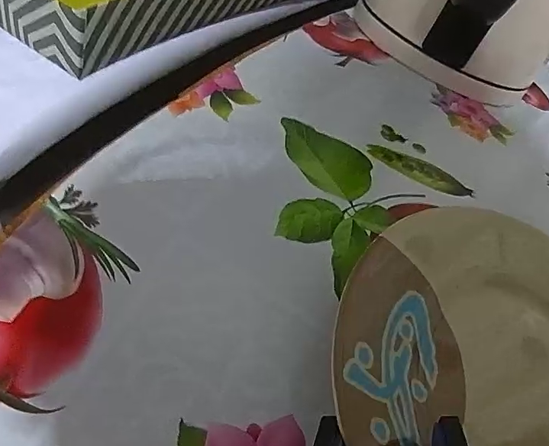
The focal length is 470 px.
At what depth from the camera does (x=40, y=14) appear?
0.633 feet

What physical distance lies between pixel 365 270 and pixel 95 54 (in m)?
0.162

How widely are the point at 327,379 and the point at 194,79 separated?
180 mm

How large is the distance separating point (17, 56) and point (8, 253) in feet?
0.425

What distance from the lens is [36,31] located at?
203 mm

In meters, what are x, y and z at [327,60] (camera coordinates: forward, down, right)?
(0.260, -0.094, 0.027)

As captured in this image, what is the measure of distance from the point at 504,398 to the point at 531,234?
73mm

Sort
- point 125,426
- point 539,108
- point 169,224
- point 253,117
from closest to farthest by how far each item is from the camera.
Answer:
point 125,426 < point 169,224 < point 253,117 < point 539,108

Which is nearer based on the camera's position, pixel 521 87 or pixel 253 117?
pixel 253 117

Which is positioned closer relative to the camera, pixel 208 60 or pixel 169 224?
pixel 169 224

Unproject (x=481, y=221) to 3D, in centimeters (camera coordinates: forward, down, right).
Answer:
(16.7, -0.2, 7.8)

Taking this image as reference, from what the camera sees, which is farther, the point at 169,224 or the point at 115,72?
the point at 115,72

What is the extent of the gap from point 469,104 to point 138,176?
0.216 m

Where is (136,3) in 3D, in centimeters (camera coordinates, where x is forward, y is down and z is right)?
(20.0, -10.5, -7.0)

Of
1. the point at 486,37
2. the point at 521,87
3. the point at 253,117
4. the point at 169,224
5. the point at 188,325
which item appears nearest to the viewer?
the point at 188,325

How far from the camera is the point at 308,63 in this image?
25.2 cm

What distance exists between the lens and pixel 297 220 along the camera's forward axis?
0.578 ft

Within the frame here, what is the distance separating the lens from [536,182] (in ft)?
0.805

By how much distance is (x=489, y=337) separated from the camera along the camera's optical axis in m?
0.148

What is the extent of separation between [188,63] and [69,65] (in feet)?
0.240

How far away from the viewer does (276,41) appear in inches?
10.04

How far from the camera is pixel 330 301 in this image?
0.156 metres

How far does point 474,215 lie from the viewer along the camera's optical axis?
167mm
